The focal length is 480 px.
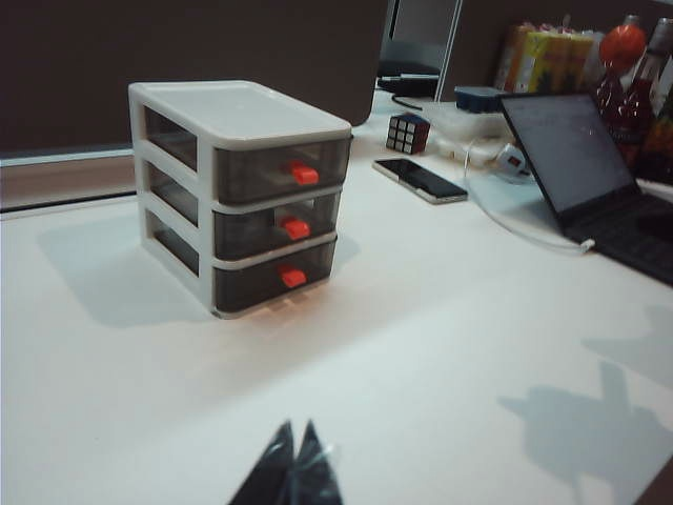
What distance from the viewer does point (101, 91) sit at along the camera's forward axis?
0.622 m

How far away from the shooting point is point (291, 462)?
297 millimetres

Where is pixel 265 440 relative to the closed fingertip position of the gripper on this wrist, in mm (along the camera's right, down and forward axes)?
(-42, 83, 215)

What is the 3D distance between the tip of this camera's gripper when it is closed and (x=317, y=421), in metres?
0.246

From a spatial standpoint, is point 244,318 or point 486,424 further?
point 244,318

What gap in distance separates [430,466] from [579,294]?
0.318 m

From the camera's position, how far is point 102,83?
61.8 cm

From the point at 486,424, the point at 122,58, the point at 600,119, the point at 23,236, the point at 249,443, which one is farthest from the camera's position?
the point at 600,119

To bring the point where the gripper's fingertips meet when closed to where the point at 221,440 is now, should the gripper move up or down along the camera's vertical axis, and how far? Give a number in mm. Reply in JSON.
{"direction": "down", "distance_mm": 81}

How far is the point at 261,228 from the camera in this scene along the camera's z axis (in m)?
0.390

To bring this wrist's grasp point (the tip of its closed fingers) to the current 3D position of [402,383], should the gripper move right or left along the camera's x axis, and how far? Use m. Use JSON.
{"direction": "right", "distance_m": 0.054}

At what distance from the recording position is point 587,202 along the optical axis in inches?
28.63

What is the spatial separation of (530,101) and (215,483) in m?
0.686

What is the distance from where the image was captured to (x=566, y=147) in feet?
2.458

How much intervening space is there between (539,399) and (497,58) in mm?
907

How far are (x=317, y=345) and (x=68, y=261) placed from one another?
25.3 cm

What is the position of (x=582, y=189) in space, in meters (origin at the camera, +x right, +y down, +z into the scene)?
(0.361, -0.098, 0.732)

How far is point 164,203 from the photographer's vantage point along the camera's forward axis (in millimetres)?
433

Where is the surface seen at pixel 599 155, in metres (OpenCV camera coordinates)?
(0.429, -0.167, 0.810)

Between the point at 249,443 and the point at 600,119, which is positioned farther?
the point at 600,119

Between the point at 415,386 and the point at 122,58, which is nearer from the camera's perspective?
the point at 415,386

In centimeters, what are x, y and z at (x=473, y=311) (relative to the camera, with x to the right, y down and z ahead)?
(12.7, 5.8, 47.4)

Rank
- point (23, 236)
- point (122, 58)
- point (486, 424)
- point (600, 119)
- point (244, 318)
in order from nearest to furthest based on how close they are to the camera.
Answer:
point (486, 424) → point (244, 318) → point (23, 236) → point (122, 58) → point (600, 119)

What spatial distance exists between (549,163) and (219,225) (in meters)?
0.529

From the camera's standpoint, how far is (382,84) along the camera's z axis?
1.380 m

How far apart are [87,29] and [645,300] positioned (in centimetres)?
72.6

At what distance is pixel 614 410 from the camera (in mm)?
379
